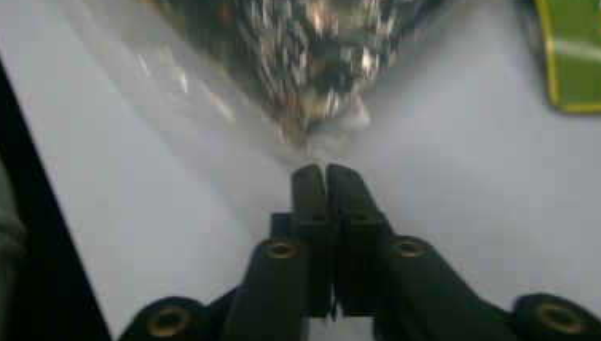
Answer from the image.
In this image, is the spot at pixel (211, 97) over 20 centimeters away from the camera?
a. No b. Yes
a. No
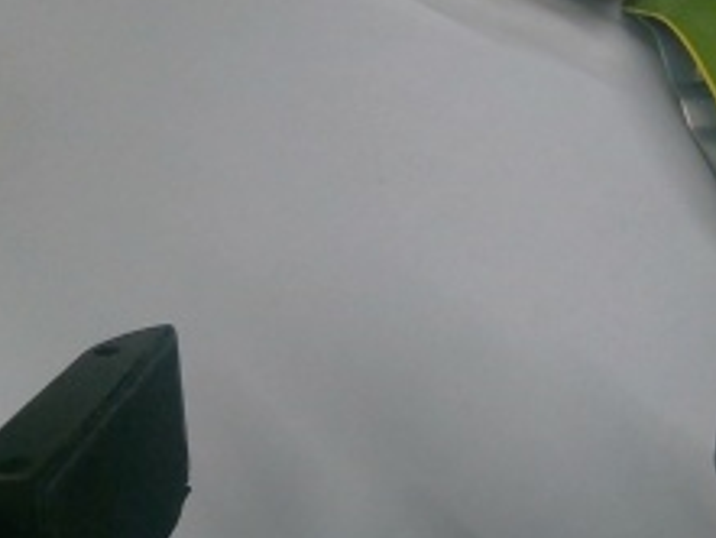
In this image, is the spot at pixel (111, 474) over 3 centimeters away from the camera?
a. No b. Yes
b. Yes
